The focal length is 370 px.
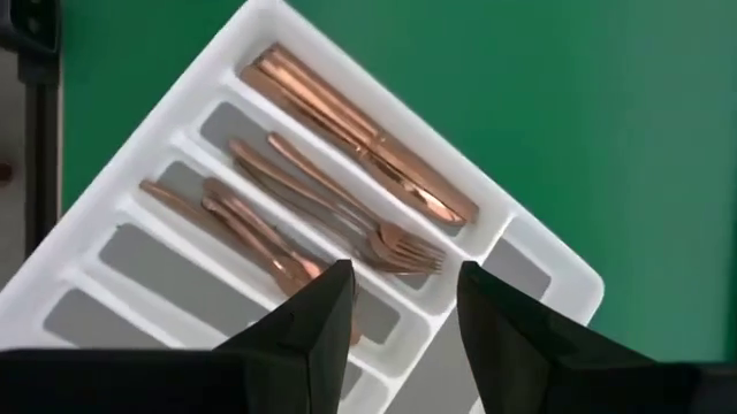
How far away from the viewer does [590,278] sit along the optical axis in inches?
13.31

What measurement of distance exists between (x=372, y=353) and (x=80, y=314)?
0.22 meters

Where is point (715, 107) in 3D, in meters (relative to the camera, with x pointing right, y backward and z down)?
(0.394, -0.421, -0.116)

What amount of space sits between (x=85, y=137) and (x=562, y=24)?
1.422 feet

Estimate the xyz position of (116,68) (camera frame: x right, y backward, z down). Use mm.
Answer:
(-190, -276, -105)

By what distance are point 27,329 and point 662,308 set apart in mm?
596

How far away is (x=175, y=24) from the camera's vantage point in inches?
11.15

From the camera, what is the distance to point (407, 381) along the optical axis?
0.34 metres

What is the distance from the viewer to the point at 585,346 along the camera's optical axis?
6.1cm

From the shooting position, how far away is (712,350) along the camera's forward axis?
442 mm

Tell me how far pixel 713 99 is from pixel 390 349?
45.6cm

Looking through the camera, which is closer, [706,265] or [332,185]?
[332,185]

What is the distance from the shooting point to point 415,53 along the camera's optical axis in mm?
332

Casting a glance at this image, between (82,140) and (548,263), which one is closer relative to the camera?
(82,140)

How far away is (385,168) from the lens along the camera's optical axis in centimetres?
31.5

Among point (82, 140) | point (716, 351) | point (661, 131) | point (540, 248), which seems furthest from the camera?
point (716, 351)

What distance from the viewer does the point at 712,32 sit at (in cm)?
41.2

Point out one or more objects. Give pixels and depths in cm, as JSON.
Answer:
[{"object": "tray", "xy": [576, 282], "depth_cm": 34.8}]
